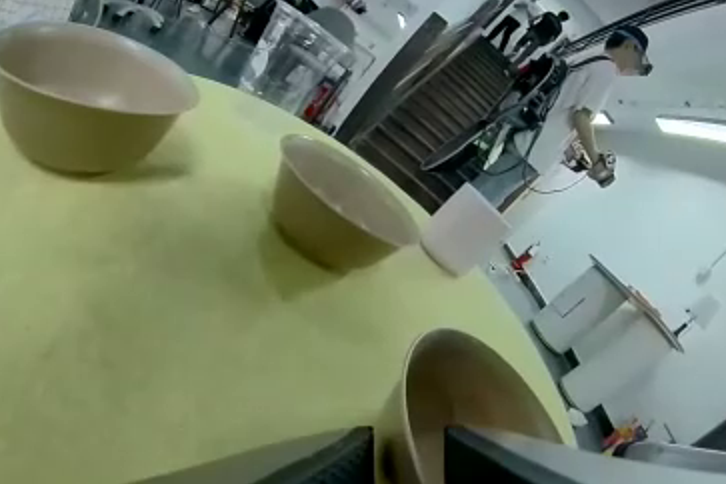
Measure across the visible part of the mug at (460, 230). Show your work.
Actual size: about 8.5 cm
Edge pixels: (440, 210), (489, 259)
Size in pixels = sqrt((489 - 440)^2 + (259 - 210)^2) = 69 px
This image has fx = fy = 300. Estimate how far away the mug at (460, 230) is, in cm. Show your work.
Distance from the camera = focal length * actual size / size in pixels = 300 * 8.5 / 69 = 37.0 cm
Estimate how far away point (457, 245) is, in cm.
35.1
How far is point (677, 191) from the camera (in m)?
2.26
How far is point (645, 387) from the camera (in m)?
1.63
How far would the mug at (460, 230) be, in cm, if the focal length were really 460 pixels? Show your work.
Distance from the camera = focal length * actual size / size in pixels = 460 * 8.5 / 69 = 56.7 cm
